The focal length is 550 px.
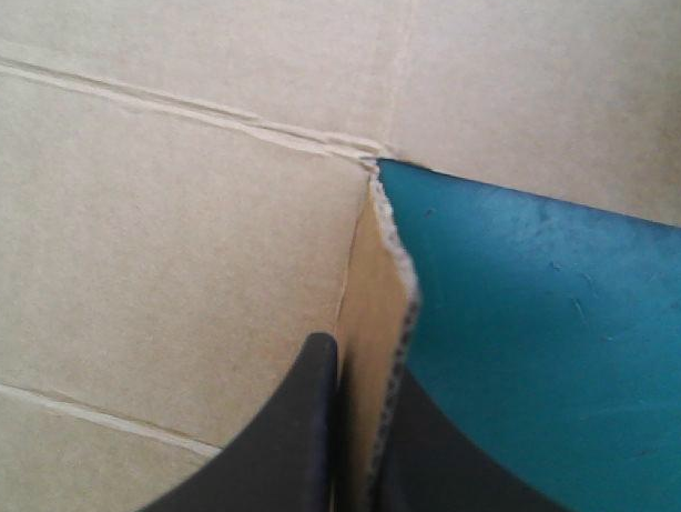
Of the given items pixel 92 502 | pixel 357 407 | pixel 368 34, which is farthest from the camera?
pixel 92 502

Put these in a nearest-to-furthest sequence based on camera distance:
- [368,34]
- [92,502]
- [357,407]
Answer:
[357,407] → [368,34] → [92,502]

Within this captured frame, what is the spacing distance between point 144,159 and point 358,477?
114mm

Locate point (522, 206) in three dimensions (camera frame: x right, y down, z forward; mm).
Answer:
(49, -13, 146)

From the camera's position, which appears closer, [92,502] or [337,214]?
[337,214]

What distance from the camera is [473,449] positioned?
0.077 m

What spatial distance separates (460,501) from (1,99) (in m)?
0.167

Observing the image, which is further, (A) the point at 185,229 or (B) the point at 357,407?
(A) the point at 185,229

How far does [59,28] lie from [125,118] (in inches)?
1.24

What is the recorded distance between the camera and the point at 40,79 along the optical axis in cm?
15.8

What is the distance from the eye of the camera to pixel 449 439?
3.15 inches

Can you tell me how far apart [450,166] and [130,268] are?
0.323ft

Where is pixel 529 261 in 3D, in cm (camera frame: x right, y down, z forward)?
(5.1, 0.1, 14.9)

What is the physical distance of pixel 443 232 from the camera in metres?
0.151

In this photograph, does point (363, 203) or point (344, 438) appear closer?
point (344, 438)

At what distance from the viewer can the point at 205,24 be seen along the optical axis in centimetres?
14.9

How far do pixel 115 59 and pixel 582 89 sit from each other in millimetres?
127

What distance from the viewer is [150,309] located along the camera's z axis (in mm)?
167

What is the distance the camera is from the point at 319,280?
0.516ft

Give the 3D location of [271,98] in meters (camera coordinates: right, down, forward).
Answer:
(-0.019, -0.044, 0.150)

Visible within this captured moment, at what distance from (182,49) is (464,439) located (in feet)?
0.412

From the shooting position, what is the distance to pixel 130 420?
17.4 centimetres

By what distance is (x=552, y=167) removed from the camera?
142 millimetres
